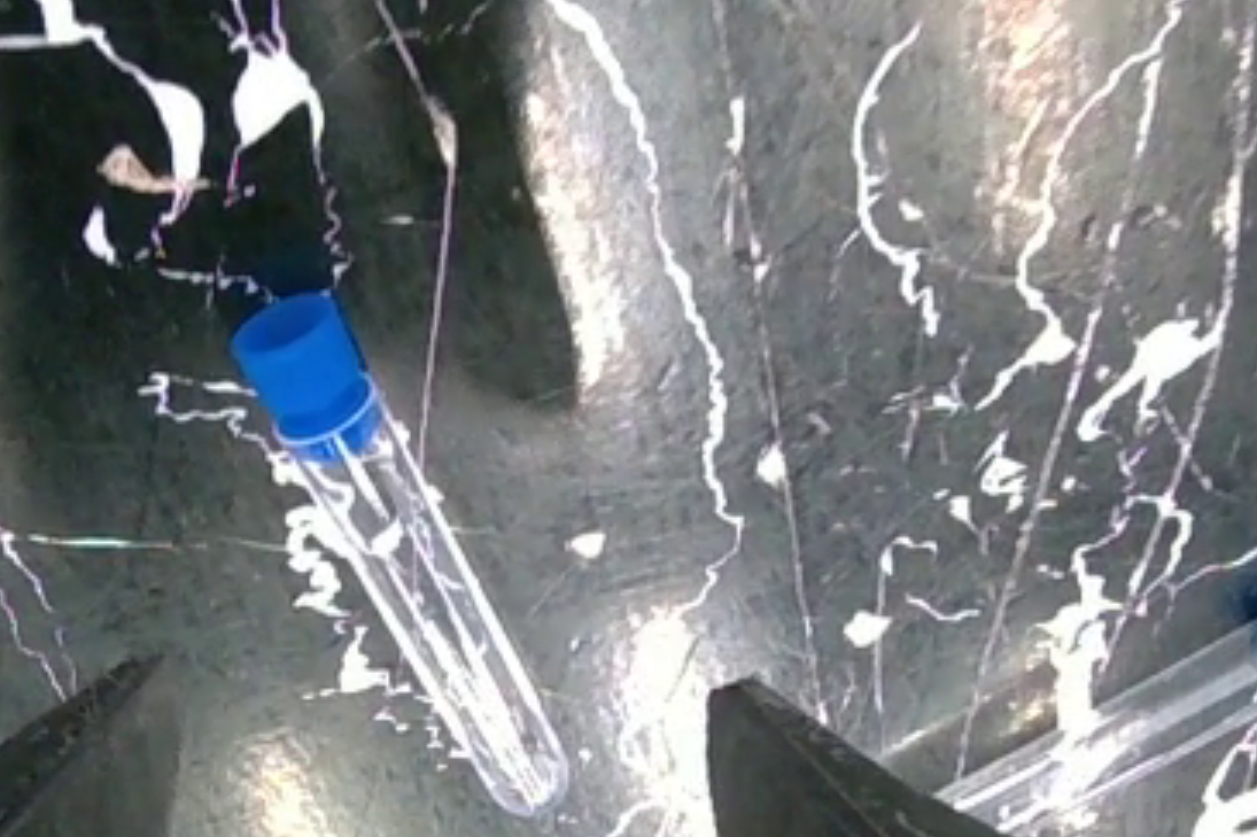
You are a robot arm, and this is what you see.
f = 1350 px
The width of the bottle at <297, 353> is 1.4 cm.
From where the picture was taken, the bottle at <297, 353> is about 14.7 cm away.
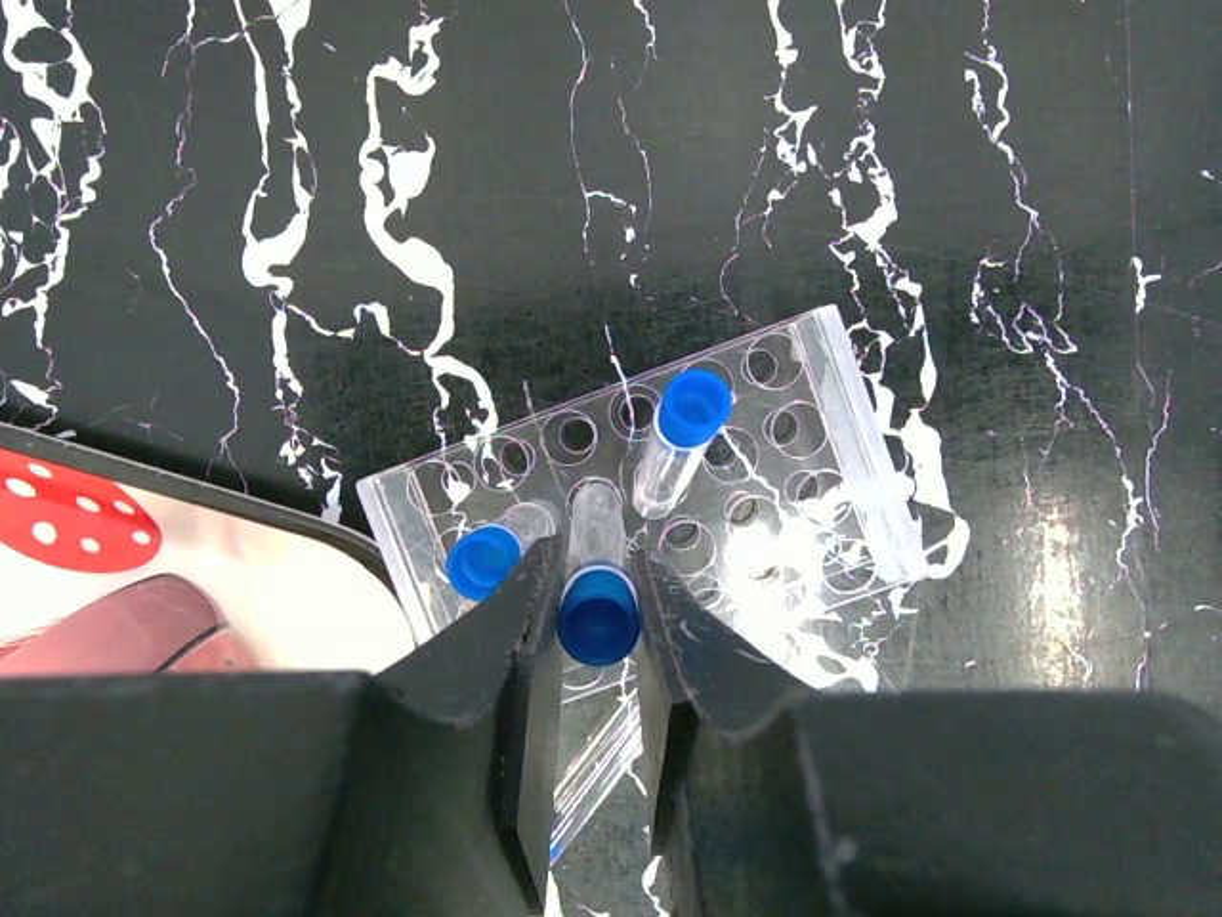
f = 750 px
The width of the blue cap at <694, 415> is 1.3 cm.
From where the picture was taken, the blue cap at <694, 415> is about 14.1 cm away.
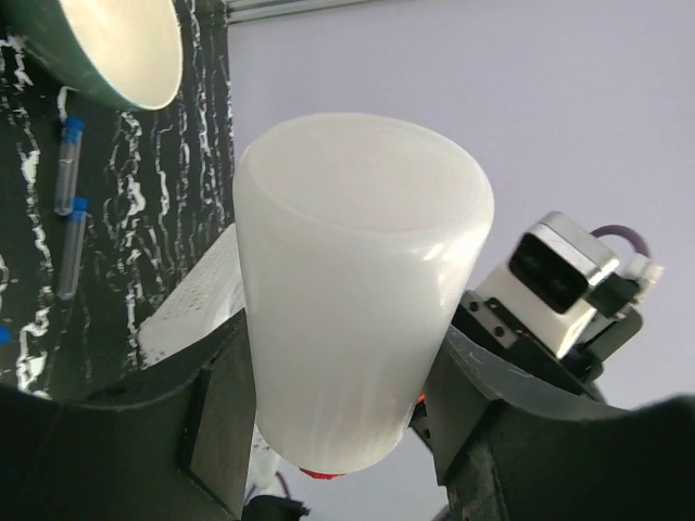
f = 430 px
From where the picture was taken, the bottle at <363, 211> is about 8.1 cm away.
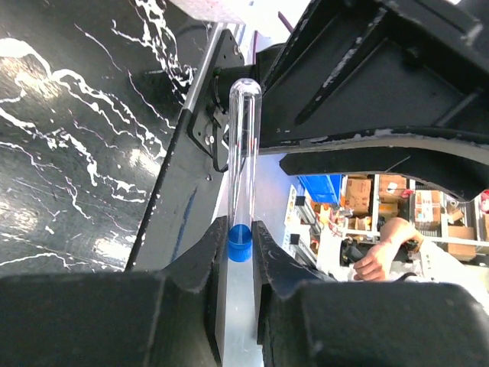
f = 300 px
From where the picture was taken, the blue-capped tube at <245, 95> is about 12.0 cm away.
